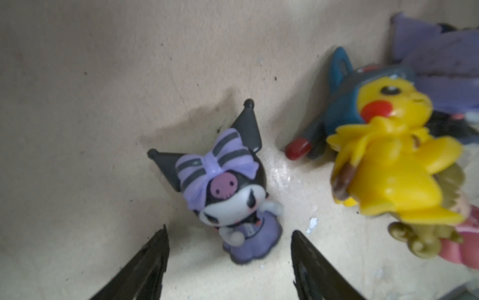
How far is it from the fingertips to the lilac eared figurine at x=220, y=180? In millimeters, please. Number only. 48
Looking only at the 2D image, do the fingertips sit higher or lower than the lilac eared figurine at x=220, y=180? lower
